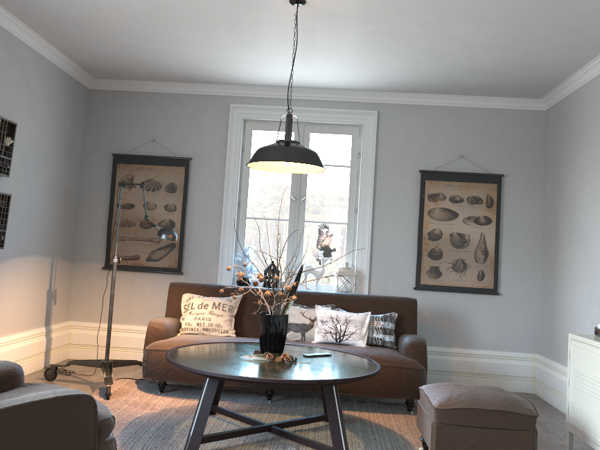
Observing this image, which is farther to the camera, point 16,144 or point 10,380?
point 16,144

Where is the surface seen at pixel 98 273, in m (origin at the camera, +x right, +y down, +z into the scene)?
(-1.97, 0.47, 5.97)

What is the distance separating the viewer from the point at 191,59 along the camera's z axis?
5204mm

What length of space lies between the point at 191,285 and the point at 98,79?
2319mm

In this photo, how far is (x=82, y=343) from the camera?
5.90m

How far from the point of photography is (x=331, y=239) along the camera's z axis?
5936 mm

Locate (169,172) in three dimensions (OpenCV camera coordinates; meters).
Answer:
(-1.27, -0.52, 5.95)

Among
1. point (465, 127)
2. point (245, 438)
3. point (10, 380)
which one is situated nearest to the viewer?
point (10, 380)

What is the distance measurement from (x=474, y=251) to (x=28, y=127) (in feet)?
13.3

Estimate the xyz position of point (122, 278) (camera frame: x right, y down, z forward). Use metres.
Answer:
(-1.73, 0.52, 5.96)

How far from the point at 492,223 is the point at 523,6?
246 centimetres

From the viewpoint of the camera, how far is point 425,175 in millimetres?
5841

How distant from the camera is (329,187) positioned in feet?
19.6

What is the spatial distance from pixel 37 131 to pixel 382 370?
3.38 meters

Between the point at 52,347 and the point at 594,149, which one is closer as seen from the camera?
the point at 594,149

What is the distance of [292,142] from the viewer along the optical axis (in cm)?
377

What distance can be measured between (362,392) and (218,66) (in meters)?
2.99

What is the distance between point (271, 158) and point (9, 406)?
1975mm

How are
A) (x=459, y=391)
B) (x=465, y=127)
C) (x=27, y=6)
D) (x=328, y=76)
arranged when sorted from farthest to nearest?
(x=465, y=127) → (x=328, y=76) → (x=27, y=6) → (x=459, y=391)

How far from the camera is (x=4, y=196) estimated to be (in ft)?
14.7

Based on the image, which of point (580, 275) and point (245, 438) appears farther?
point (580, 275)

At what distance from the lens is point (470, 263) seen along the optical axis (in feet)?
19.0

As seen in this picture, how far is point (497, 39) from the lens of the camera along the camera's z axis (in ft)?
14.3
